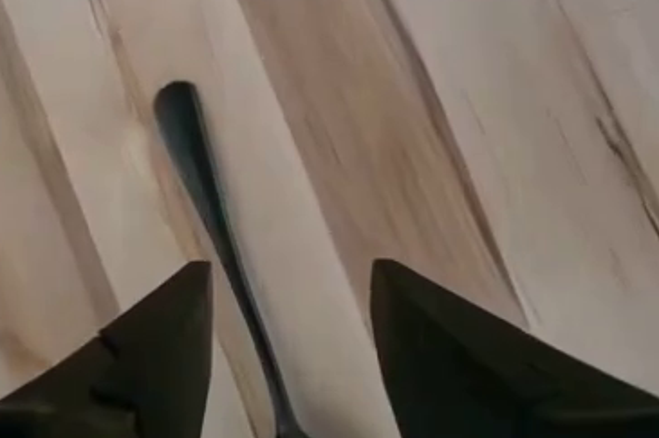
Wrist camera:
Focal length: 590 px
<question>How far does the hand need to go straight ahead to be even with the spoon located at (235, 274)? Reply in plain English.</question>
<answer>The approach-axis offset between the TCP and the spoon located at (235, 274) is 8.2 centimeters.</answer>
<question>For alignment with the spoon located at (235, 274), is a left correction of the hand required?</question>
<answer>Yes</answer>
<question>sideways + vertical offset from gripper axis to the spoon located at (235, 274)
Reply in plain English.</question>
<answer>To center the spoon located at (235, 274) on the tool axis, the gripper moves 1.4 centimeters left and 4.4 centimeters down.</answer>
